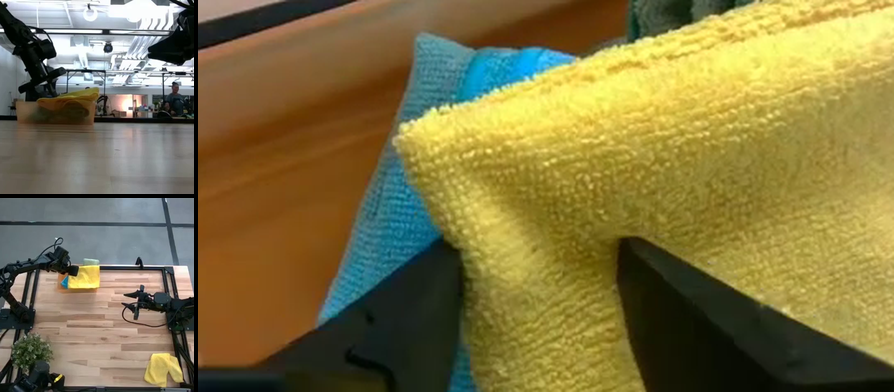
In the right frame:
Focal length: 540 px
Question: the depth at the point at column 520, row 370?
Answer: 10.1 centimeters

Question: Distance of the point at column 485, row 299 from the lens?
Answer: 9.6 centimeters

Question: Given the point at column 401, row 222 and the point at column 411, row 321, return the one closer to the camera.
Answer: the point at column 411, row 321

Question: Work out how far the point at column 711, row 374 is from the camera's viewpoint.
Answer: 7.3 centimeters

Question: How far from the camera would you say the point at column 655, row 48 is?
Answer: 10.5 centimeters

